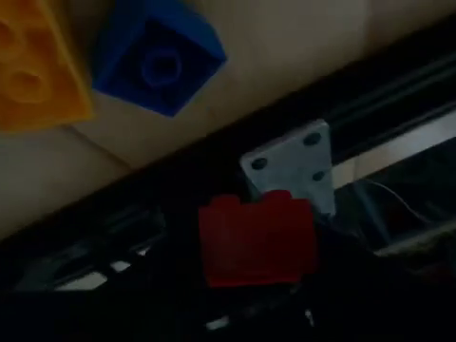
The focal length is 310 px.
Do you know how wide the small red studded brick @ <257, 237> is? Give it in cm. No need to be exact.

2 cm

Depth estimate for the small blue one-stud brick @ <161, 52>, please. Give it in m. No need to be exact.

0.10 m

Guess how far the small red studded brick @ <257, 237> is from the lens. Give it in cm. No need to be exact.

9 cm

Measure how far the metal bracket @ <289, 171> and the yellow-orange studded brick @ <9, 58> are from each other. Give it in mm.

152 mm

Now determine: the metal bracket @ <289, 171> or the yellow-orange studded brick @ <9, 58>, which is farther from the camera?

the metal bracket

